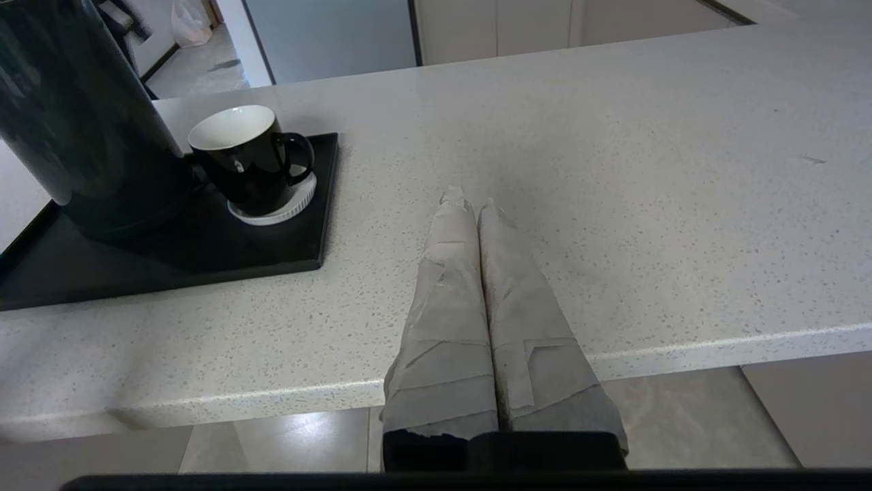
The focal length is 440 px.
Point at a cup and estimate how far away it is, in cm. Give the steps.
Location: (255, 152)
Opposite edges: (218, 188), (276, 121)
Apparent span = √((276 − 218)² + (188 − 121)²) = 89 px
True span ≈ 8.8 cm
Depth = focal length × true span / apparent span = 440 × 8.8 / 89 = 43.5 cm
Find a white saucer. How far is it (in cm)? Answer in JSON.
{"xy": [304, 188], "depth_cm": 46.2}
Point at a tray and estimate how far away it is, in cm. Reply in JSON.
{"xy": [62, 268], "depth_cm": 41.5}
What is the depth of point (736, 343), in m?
0.31
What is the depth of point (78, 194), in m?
0.43
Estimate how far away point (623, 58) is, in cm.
62.5
